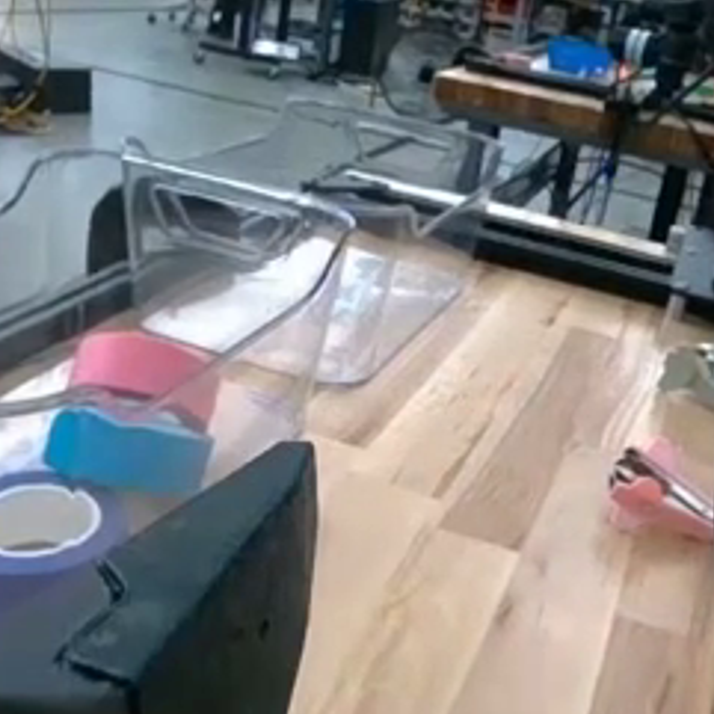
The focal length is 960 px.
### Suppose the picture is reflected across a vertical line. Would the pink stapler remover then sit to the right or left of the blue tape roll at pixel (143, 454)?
left

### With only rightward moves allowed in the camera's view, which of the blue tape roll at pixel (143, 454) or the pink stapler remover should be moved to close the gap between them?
the blue tape roll

